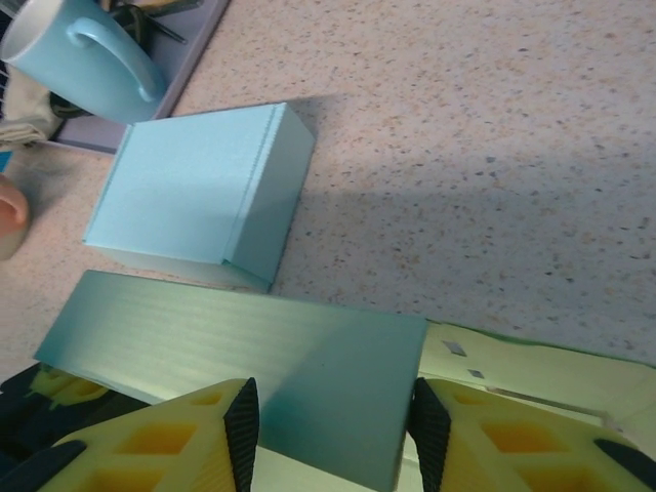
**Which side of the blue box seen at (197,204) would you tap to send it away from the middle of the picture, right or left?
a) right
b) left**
a) right

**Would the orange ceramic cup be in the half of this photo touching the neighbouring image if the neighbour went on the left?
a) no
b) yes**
b) yes

